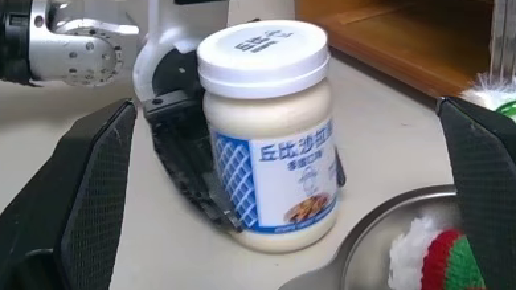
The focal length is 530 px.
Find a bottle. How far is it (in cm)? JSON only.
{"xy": [262, 69], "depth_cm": 21.0}
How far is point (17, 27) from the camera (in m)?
0.32
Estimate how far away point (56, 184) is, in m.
0.08
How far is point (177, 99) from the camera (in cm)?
28.7
